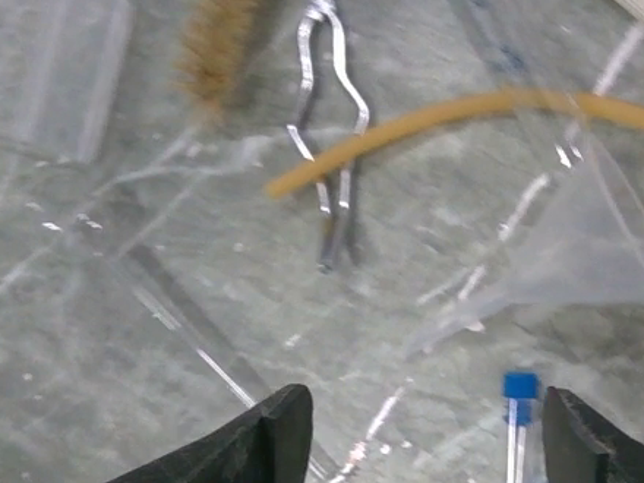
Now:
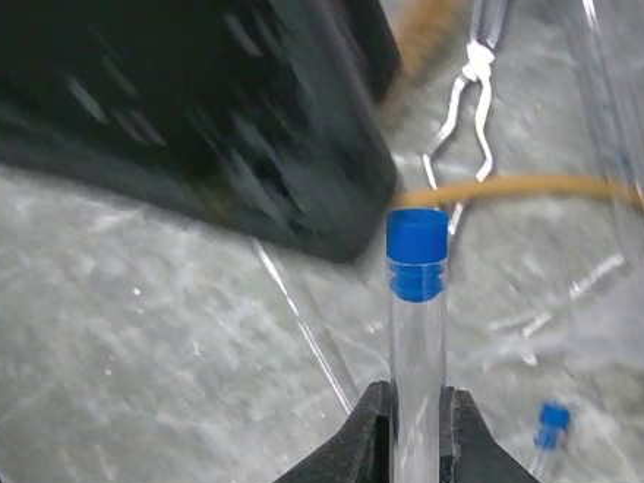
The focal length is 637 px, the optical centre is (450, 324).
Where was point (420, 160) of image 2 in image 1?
[286, 132]
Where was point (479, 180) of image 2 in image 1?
[359, 135]
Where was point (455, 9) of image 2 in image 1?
out of view
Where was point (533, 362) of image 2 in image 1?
[480, 327]
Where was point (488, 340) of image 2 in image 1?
[421, 317]
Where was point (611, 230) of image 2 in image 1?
[525, 148]
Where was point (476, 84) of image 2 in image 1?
[324, 24]
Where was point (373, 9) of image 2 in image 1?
moved
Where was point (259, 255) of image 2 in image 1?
[144, 296]
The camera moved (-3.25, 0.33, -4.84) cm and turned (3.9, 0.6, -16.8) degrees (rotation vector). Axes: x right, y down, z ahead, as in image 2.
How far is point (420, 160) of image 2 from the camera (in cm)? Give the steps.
Same point in image 1: (286, 132)
Lens distortion: small
Corrected for the turn = (286, 132) rotated by (-3.9, -0.6, 16.8) degrees = (338, 138)
Disparity in x = 338 − 420 = -82 px
Pixels from centre = 338 − 450 = -112 px
Depth = (focal length × move right − pixels from centre × move ahead) / disparity = (637 × (-3.25) − (-112) × (-4.84)) / (-82) = (-2070.25 − 542.08) / (-82) = -2612.33 / (-82) = 31.9 cm
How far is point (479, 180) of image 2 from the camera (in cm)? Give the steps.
Same point in image 1: (359, 135)
Lens distortion: small
Corrected for the turn = (359, 135) rotated by (-3.9, -0.6, 16.8) degrees = (405, 162)
Disparity in x = 405 − 479 = -74 px
Pixels from centre = 405 − 450 = -45 px
Depth = (focal length × move right − pixels from centre × move ahead) / disparity = (637 × (-3.25) − (-45) × (-4.84)) / (-74) = (-2070.25 − 217.8) / (-74) = -2288.05 / (-74) = 30.9 cm
